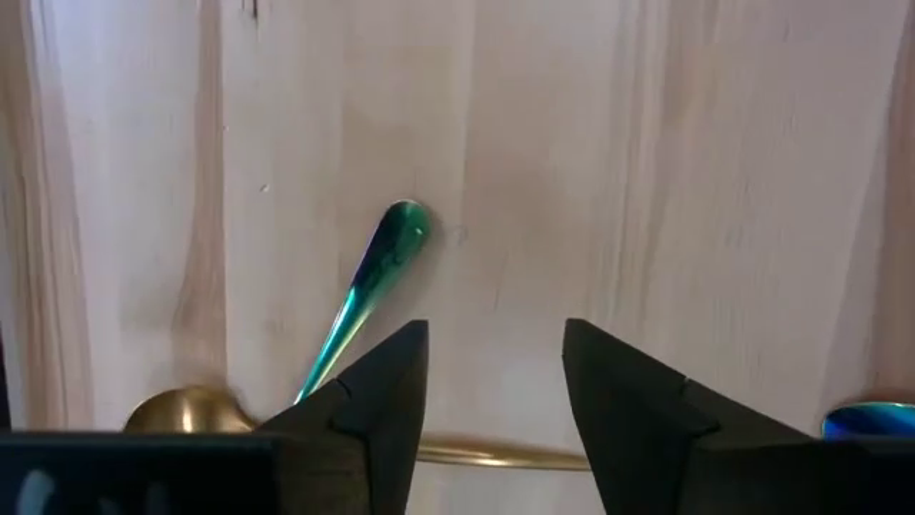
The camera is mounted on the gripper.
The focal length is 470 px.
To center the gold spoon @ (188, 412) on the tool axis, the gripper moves 0.113 m left and 0.058 m down.
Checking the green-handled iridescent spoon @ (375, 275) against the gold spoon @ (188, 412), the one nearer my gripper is the green-handled iridescent spoon.
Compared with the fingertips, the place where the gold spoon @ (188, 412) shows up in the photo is lower.
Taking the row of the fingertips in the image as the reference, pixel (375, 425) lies below it.
